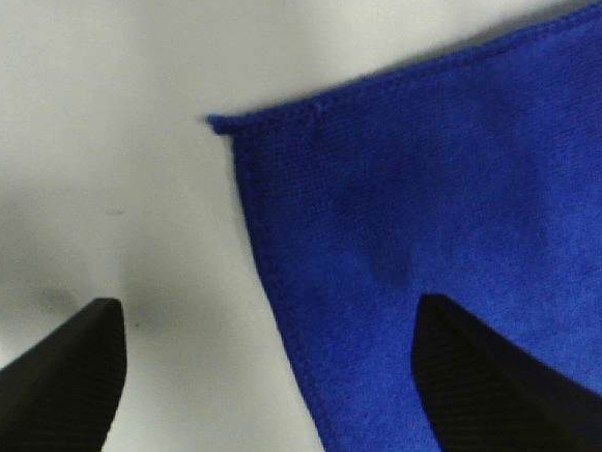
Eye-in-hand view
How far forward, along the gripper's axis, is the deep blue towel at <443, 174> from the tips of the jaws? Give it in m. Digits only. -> 0.027
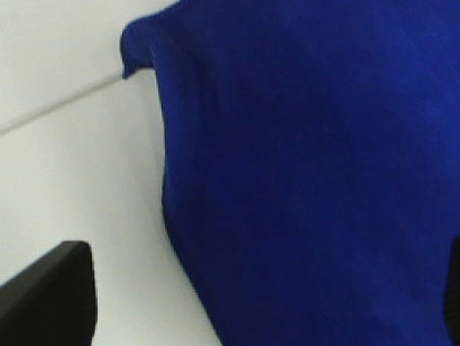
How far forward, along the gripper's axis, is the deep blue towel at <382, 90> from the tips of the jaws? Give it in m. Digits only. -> 0.136
